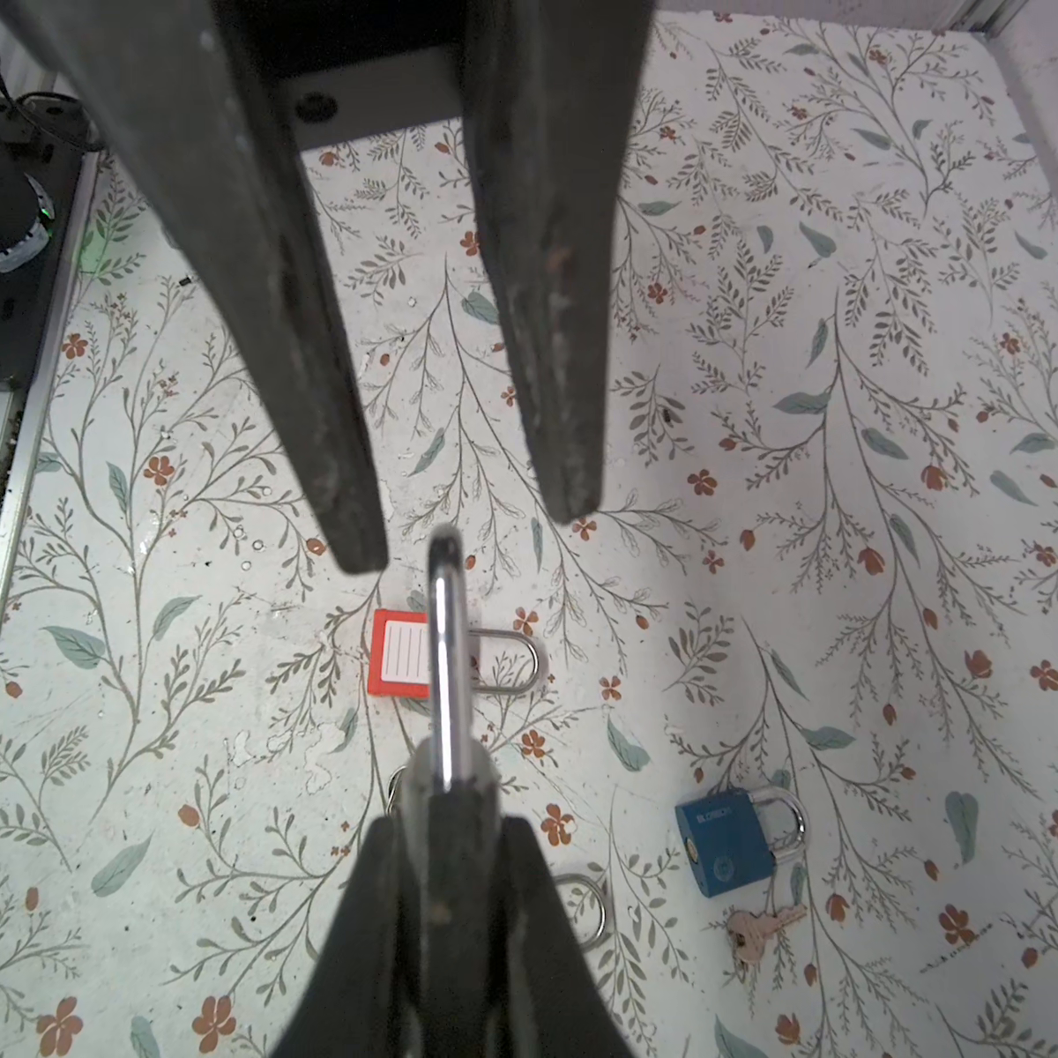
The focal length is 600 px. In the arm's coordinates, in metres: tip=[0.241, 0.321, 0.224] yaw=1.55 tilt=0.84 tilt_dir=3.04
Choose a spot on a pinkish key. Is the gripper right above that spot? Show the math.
Pinkish key: at (761, 931)
Where the gripper would land: (406, 785)
Gap right in the image ≈ 0.169 m
Gap up in the image ≈ -0.060 m
Image right, in the arm's axes = (cos(yaw), sin(yaw)) = (cos(1.55), sin(1.55)) = (0.021, 1.000)
Image up, in the arm's axes = (-sin(yaw), cos(yaw)) = (-1.000, 0.021)
Move = gap right × image right + gap up × image up = 0.169 × (0.021, 1.000) + (-0.060) × (-1.000, 0.021) = (0.064, 0.168) m
Goal = tip + move = (0.241, 0.321) + (0.064, 0.168) = (0.305, 0.489) m
Distance to move = √(0.064² + 0.168²) = 0.180 m
Lined up (within 0.02 m)? 0.180 ≥ 0.02, so no
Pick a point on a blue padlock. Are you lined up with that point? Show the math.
Blue padlock: at (734, 847)
Where the gripper would land: (406, 785)
Gap right in the image ≈ 0.155 m
Gap up in the image ≈ -0.026 m
Image right, in the arm's axes = (cos(yaw), sin(yaw)) = (cos(1.55), sin(1.55)) = (0.021, 1.000)
Image up, in the arm's axes = (-sin(yaw), cos(yaw)) = (-1.000, 0.021)
Move = gap right × image right + gap up × image up = 0.155 × (0.021, 1.000) + (-0.026) × (-1.000, 0.021) = (0.029, 0.154) m
Goal = tip + move = (0.241, 0.321) + (0.029, 0.154) = (0.270, 0.475) m
Distance to move = √(0.029² + 0.154²) = 0.157 m
Lined up (within 0.02 m)? 0.157 ≥ 0.02, so no
